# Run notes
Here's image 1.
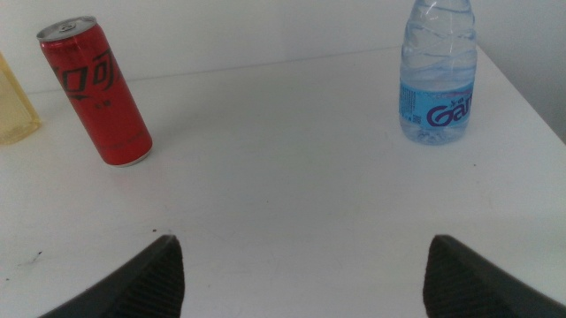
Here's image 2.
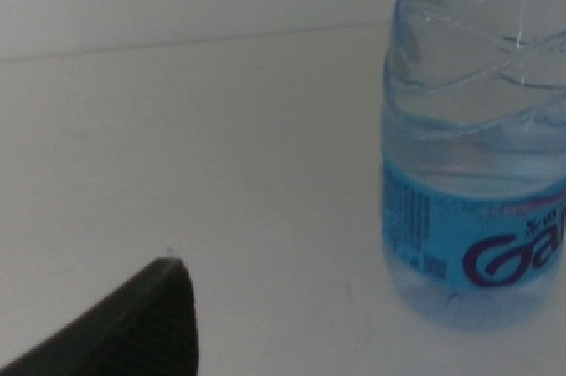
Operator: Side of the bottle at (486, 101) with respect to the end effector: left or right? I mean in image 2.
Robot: right
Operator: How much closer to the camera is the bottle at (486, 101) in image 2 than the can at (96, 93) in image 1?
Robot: 16.3 cm
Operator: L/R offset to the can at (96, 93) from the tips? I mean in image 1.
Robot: 18.6 cm left
